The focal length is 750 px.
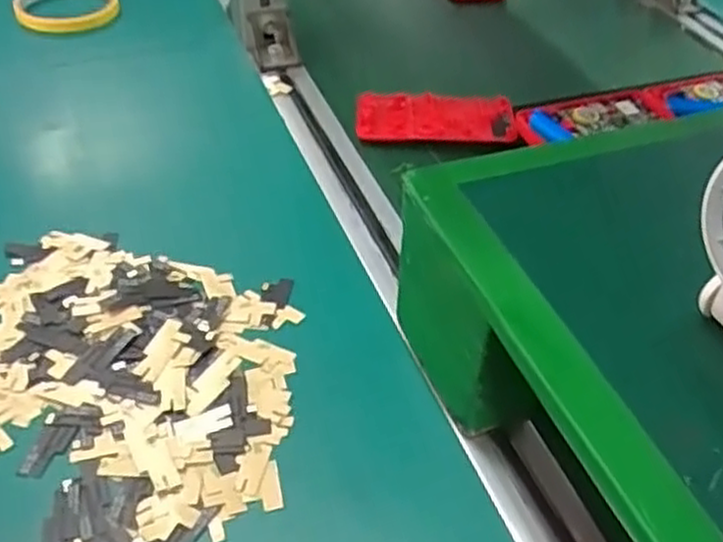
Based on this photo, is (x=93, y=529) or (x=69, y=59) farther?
(x=69, y=59)

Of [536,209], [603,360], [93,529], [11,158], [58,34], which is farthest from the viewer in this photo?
[11,158]

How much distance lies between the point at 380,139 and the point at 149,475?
0.969ft

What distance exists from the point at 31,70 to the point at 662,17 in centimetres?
62.0

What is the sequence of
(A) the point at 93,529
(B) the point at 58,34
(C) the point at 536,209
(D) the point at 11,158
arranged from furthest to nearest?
1. (D) the point at 11,158
2. (B) the point at 58,34
3. (C) the point at 536,209
4. (A) the point at 93,529

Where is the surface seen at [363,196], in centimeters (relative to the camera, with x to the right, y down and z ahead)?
(0.2, -5.1, 51.7)

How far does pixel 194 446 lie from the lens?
0.38 meters

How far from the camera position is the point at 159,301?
17.30 inches

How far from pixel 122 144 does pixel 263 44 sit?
0.807ft

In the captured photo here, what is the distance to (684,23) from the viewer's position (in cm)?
73.5

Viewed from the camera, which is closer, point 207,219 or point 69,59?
point 69,59

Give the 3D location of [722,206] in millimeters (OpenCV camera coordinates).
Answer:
(129, -23, 256)

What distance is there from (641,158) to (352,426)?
34.5 cm

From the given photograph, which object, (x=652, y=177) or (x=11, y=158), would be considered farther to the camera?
(x=11, y=158)

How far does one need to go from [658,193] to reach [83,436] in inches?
12.56

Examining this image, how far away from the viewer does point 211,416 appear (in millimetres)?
385

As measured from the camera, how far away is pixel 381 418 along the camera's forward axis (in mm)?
623

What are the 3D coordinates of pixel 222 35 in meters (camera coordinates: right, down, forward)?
(-0.118, -0.203, 0.662)

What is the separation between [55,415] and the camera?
0.39 metres

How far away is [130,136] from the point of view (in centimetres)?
80.8

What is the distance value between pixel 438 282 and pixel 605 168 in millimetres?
109

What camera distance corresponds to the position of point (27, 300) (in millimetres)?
450

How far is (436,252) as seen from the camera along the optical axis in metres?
0.36
